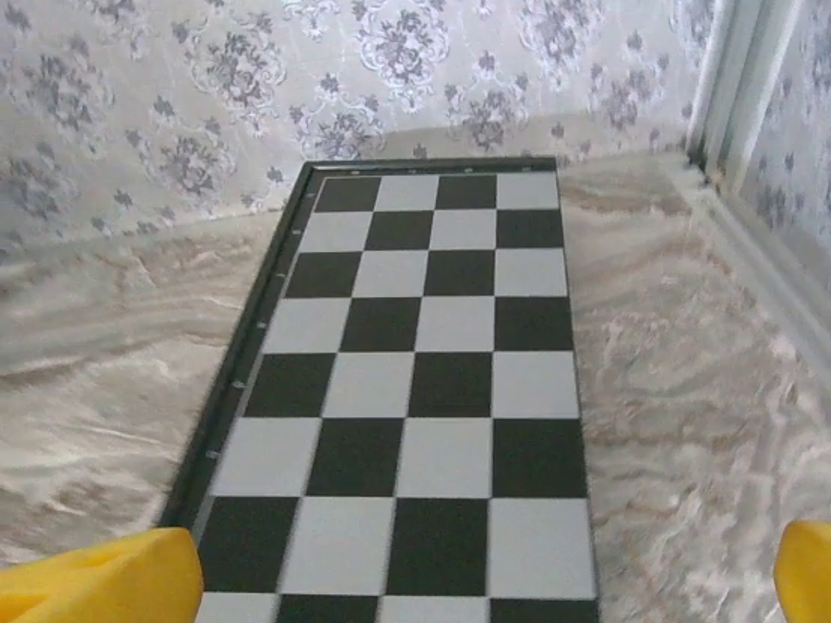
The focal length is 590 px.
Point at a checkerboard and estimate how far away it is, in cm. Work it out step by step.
Pixel: (436, 362)
Edges: (195, 438), (578, 423)
Size in the image = sqrt((578 - 195)^2 + (438 - 423)^2) = 383 px
Real size ≈ 17.5 cm
Depth = focal length * real size / size in the image = 590 * 17.5 / 383 = 27.0 cm
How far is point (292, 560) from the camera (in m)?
0.228
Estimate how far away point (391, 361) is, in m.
0.293
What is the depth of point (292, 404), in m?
0.278
